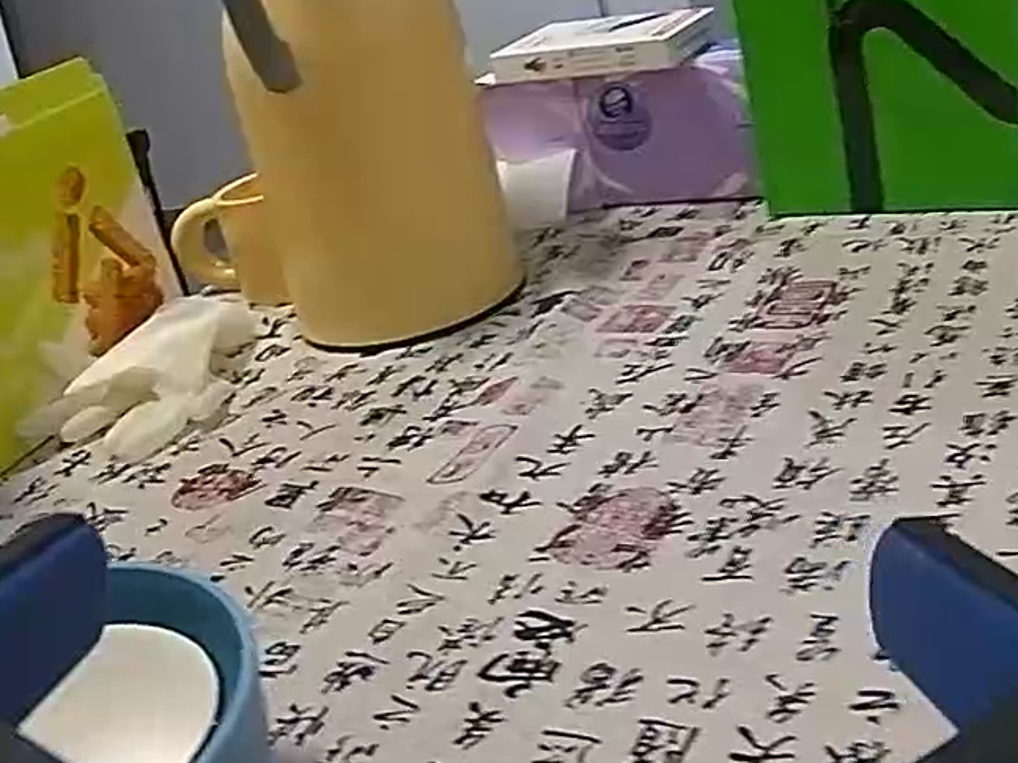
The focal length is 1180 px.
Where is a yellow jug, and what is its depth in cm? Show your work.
Pixel: (353, 90)
Endpoints: (232, 98), (463, 39)
Apparent size = √((463 − 232)² + (98 − 39)²) = 238 px
Physical size ≈ 13.7 cm
Distance = focal length × physical size ÷ apparent size = 1180 × 13.7 ÷ 238 = 67.9 cm
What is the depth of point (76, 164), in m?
0.705
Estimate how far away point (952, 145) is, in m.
0.656
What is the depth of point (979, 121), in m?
0.642
